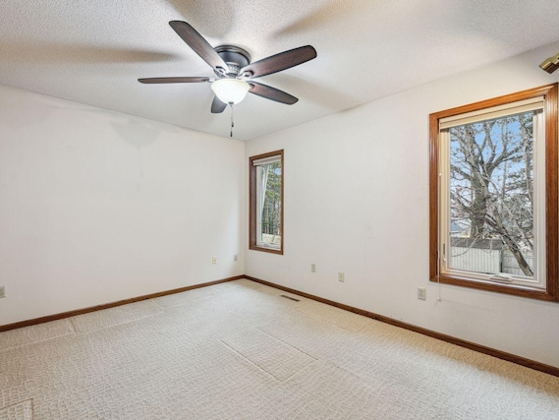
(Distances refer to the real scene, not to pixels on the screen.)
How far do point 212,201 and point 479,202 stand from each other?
347 centimetres

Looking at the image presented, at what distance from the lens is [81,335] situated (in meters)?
2.50

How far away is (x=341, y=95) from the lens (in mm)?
2964

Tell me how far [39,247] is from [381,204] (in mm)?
3786

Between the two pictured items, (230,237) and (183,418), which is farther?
(230,237)

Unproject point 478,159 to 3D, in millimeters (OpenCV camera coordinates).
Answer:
(1858, -469, 2612)

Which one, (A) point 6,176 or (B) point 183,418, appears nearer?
(B) point 183,418

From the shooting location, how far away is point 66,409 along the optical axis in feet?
5.19

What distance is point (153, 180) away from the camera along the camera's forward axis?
145 inches

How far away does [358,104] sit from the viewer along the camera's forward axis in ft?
10.6

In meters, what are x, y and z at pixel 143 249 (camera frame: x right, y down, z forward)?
(-1.87, 0.54, 3.58)

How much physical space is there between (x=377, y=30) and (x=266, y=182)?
310 cm

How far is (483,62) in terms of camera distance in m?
2.38

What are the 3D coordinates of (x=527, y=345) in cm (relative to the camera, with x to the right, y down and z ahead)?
(196, 108, 224)

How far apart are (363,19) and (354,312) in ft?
9.58

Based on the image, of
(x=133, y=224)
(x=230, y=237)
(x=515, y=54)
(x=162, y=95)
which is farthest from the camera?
(x=230, y=237)

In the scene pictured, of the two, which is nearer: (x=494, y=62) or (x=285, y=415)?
(x=285, y=415)

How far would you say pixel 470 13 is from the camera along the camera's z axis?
1774 mm

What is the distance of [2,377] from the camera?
1.85m

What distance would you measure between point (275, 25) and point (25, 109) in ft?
9.17

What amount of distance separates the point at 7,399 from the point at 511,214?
4018 millimetres

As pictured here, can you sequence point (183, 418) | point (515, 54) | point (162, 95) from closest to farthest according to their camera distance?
point (183, 418)
point (515, 54)
point (162, 95)

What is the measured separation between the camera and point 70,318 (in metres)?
2.90
